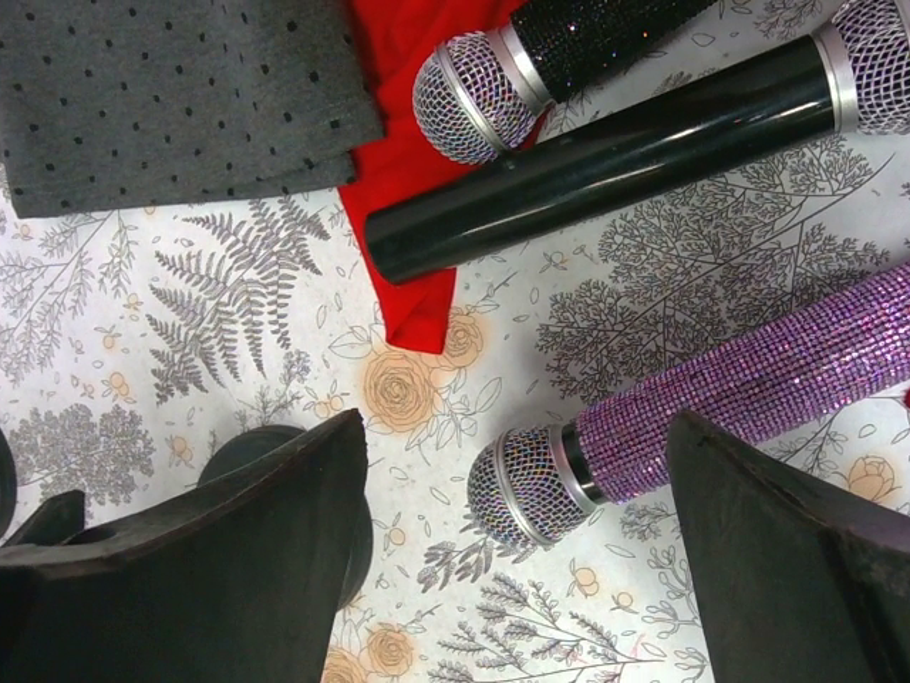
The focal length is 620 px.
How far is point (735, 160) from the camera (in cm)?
22.1
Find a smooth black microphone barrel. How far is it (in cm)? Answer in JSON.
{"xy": [754, 110], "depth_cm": 20.9}
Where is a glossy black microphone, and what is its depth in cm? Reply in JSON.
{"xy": [866, 77], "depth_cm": 19.4}
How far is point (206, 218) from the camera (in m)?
0.34
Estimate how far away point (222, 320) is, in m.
0.34
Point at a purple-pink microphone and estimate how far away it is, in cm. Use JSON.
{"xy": [846, 347], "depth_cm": 20.8}
